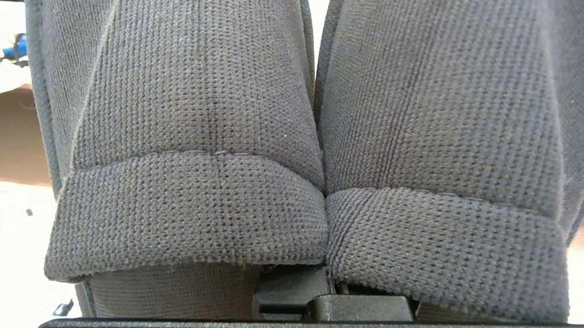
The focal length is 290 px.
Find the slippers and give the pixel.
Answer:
(196, 137)

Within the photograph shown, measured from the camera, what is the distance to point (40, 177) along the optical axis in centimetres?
94.8

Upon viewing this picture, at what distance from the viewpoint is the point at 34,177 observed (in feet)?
3.11
